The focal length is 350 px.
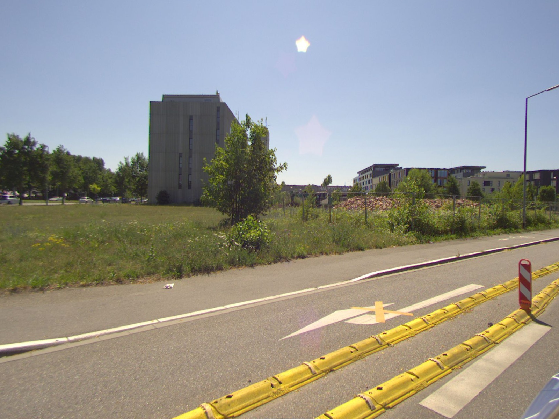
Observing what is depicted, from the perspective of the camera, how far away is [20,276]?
221 inches

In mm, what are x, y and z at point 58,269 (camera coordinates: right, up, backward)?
(-4176, -1094, -6649)

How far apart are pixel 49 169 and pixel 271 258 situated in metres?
58.2

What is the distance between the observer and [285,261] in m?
8.67

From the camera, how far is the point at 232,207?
54.6 ft

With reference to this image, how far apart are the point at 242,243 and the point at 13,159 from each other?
57779 millimetres

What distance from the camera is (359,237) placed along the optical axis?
11.9 metres

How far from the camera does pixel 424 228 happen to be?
14.6m

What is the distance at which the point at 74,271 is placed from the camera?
21.1 feet

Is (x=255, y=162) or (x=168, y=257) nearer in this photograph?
(x=168, y=257)

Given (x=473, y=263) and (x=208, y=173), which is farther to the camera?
(x=208, y=173)

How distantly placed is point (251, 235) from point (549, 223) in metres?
26.2

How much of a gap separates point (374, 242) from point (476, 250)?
3.36 metres

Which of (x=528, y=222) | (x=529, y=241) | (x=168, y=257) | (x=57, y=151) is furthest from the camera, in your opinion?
(x=57, y=151)

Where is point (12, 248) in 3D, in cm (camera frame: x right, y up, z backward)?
(-680, -96, -896)

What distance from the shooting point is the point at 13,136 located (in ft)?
173

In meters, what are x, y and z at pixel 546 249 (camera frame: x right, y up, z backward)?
(10.04, -1.44, -12.89)

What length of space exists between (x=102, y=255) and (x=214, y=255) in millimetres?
2325

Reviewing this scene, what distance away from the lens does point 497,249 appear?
12.1m

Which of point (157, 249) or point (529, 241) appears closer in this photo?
point (157, 249)

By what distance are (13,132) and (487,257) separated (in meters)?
63.7

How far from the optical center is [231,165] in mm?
15827

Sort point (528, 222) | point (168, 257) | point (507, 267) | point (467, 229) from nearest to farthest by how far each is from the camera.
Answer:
point (168, 257) < point (507, 267) < point (467, 229) < point (528, 222)
